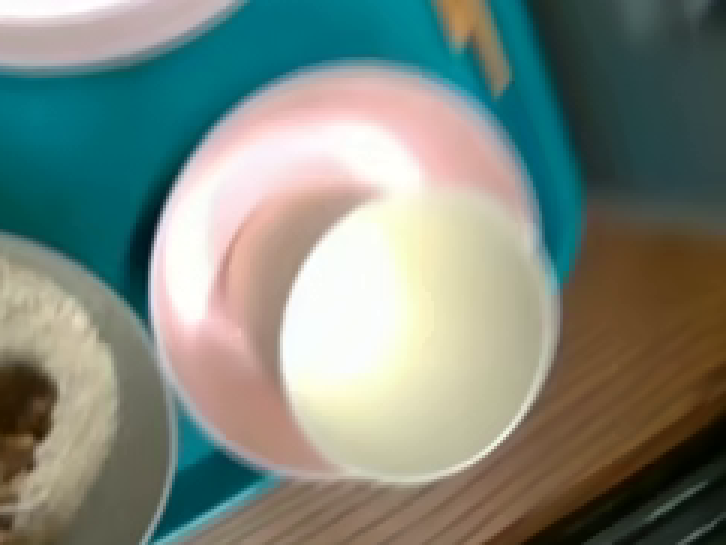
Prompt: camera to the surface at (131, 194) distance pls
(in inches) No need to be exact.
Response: 12 in.

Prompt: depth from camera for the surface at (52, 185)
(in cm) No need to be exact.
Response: 29 cm.

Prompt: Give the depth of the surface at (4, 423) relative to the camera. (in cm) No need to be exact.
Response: 27 cm.

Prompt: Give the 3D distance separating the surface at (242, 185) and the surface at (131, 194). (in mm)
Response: 34 mm.

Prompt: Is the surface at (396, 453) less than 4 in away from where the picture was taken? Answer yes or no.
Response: No.

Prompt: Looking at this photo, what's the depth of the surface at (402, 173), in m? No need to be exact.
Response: 0.32 m.

